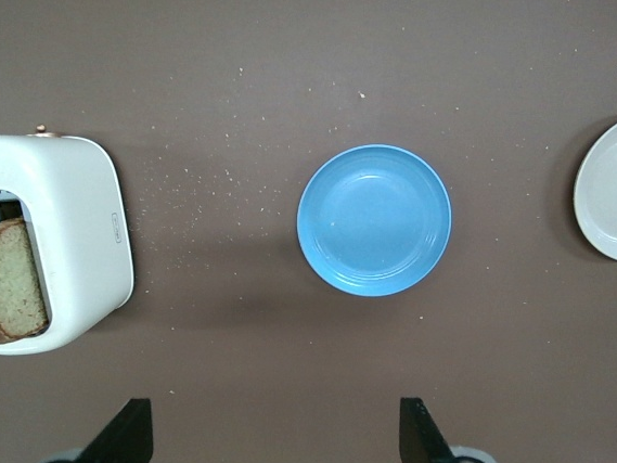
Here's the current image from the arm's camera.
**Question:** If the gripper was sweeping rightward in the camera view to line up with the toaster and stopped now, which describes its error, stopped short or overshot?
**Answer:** Overshot

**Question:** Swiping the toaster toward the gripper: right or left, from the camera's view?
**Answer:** Right

